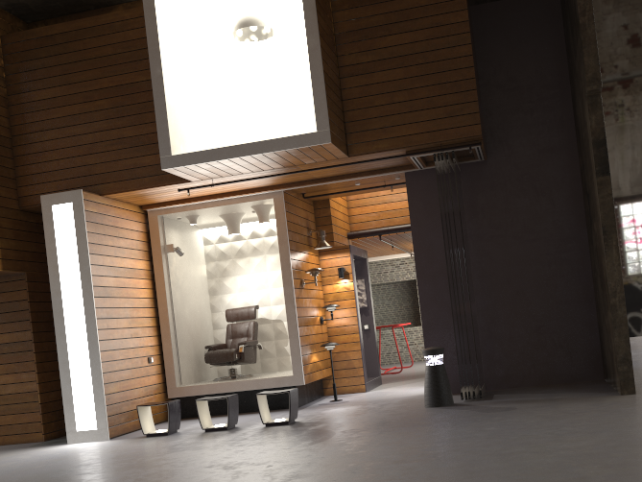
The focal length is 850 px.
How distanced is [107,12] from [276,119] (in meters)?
2.84

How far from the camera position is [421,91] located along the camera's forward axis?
10.2 m

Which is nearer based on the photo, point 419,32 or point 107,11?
point 419,32

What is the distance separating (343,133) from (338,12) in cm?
150

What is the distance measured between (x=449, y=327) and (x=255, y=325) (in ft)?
10.6

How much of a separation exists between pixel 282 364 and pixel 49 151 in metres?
4.72

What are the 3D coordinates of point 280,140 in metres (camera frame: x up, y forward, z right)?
(1.10, 9.54, -0.44)

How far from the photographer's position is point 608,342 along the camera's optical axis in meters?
9.55

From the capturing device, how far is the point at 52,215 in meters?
10.6

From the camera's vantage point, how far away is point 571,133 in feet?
36.3

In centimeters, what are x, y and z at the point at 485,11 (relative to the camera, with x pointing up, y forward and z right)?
(301, 1147, 217)

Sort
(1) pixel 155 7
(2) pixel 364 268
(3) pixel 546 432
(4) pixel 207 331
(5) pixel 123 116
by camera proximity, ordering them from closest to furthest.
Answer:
(3) pixel 546 432, (1) pixel 155 7, (5) pixel 123 116, (4) pixel 207 331, (2) pixel 364 268

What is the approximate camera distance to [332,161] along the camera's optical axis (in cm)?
1048

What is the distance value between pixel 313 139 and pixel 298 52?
2.36 meters

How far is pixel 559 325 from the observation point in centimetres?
1092

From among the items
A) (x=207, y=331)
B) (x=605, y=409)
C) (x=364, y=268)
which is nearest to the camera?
(x=605, y=409)

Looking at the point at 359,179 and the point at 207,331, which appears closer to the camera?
the point at 359,179

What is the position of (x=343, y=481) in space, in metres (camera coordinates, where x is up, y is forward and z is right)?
(-1.64, 5.68, 0.15)

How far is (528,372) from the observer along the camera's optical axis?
432 inches

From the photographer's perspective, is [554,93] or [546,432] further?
[554,93]

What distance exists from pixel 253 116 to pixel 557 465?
7.24 meters

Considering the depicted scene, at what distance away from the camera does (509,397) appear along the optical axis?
387 inches

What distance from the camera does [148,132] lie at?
11.0 metres
